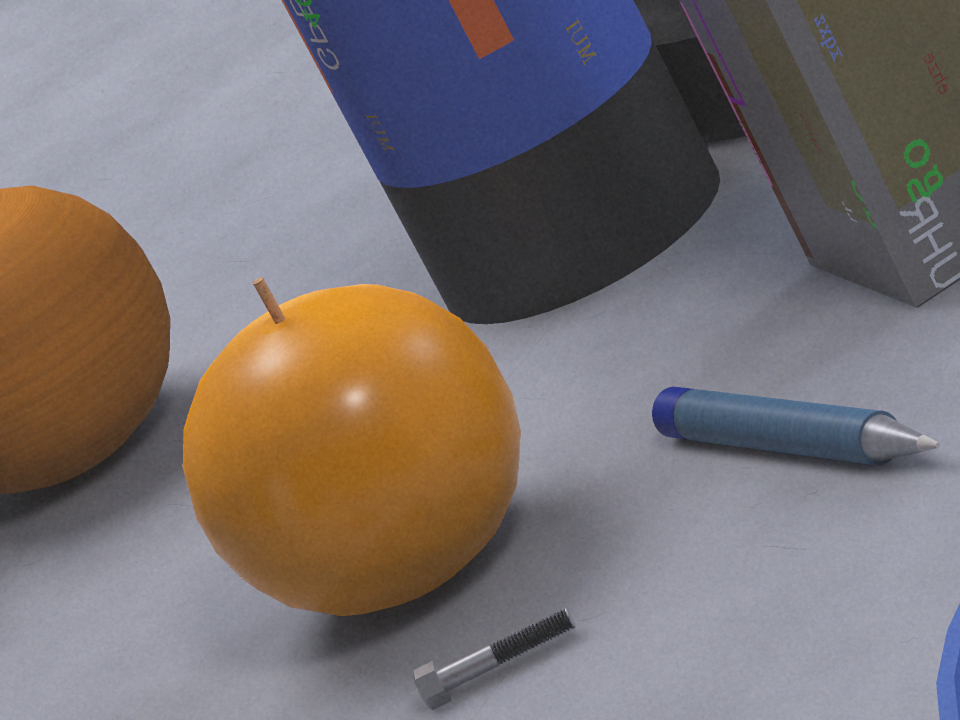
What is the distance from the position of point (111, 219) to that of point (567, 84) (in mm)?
134

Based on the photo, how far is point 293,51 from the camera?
1256 millimetres

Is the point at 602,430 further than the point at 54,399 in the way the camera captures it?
No

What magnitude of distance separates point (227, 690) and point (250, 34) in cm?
47.1

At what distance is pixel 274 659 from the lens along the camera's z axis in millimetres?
862

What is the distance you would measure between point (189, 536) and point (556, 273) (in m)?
0.11

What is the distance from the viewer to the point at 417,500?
0.82 meters

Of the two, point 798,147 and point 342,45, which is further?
point 342,45

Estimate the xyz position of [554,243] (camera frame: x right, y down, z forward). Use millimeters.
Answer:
(18, -28, 955)

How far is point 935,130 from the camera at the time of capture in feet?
2.81

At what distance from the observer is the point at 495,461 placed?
0.83 m

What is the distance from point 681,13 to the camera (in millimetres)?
996

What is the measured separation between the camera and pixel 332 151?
1149 mm

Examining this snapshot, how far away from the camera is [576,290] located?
959 millimetres

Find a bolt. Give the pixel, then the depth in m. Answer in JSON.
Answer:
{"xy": [486, 658], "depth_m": 0.801}

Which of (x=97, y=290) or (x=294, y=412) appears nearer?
(x=294, y=412)

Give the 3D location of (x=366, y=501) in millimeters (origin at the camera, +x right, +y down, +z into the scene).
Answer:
(-23, 29, 818)
